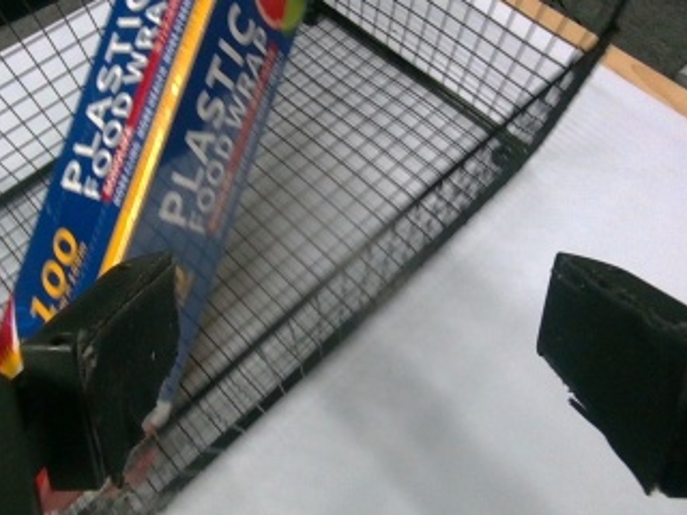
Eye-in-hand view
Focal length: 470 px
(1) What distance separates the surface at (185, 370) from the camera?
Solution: roughly 23.9 centimeters
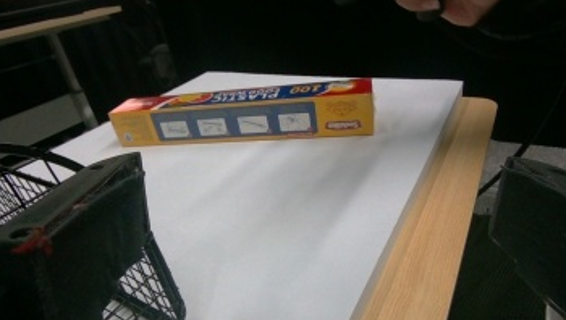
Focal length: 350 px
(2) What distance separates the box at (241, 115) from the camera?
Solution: roughly 43.3 centimeters
